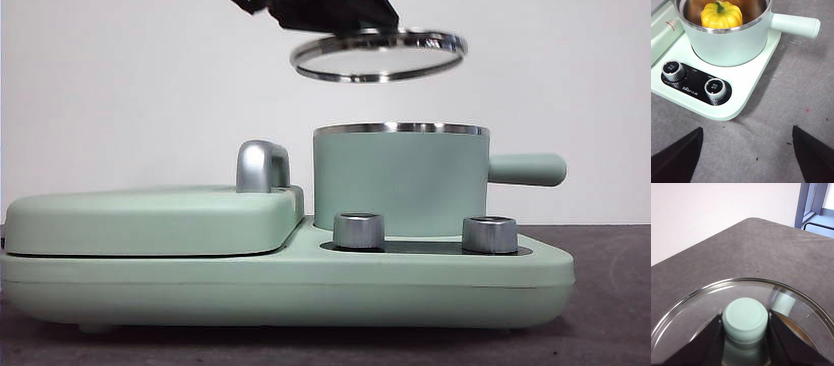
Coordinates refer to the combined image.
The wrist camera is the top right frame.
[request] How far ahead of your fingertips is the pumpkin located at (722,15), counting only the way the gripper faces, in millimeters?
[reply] 237 mm
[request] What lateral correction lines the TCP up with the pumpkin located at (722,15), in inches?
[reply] left: 1.8 in
